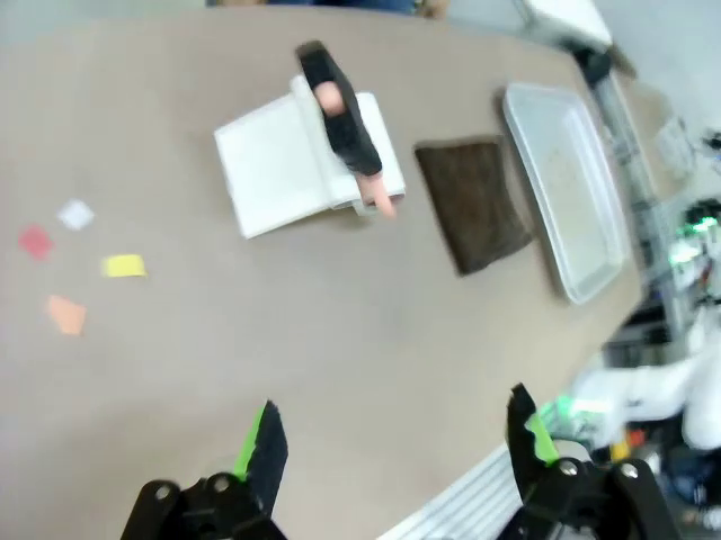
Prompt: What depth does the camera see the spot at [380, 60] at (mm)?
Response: 475 millimetres

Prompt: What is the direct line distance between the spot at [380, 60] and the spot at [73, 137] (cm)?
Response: 37.3 centimetres

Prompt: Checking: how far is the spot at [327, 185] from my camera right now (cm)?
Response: 31.8 centimetres

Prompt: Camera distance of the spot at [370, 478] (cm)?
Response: 38.1 centimetres

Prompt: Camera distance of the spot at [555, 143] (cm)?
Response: 68.0 centimetres

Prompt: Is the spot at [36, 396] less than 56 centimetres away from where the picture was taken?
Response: yes

